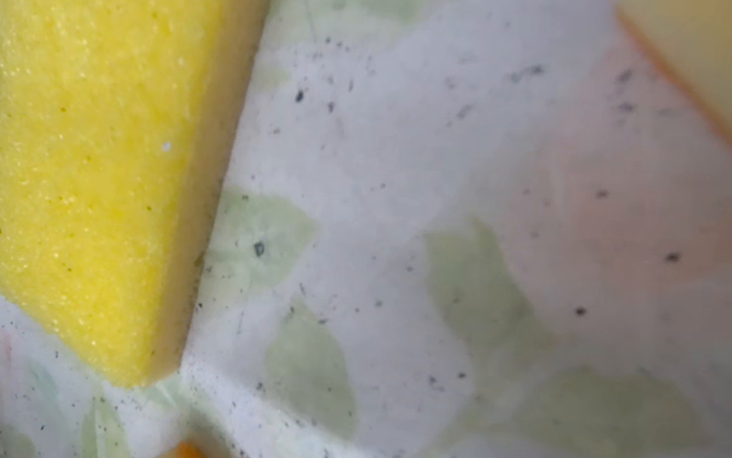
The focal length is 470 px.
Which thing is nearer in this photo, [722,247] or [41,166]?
[722,247]

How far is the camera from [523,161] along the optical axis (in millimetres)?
95

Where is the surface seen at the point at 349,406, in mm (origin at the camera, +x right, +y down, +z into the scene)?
(-4, 39, 109)

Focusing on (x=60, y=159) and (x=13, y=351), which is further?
(x=13, y=351)

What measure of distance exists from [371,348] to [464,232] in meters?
0.03

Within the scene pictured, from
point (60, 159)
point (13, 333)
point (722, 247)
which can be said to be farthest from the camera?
point (13, 333)

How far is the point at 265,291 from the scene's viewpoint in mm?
115

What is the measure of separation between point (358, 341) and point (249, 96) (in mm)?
59

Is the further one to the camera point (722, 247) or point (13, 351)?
point (13, 351)

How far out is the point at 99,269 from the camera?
0.11 metres

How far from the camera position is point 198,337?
0.405 feet

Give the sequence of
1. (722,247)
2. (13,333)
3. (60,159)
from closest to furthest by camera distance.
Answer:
1. (722,247)
2. (60,159)
3. (13,333)

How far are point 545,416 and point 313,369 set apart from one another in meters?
0.05

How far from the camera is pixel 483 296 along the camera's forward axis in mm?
98

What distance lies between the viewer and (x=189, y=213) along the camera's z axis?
0.352 feet

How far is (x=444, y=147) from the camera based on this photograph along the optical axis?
0.326 feet

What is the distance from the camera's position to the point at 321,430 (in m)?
0.11

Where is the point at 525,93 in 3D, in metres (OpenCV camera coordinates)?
(0.025, -0.020, 0.094)

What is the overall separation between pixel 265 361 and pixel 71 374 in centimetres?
8.6

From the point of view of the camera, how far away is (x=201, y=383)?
0.408ft

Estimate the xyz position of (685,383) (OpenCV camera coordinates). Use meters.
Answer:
(0.050, 0.024, 0.089)

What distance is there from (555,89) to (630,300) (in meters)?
0.04
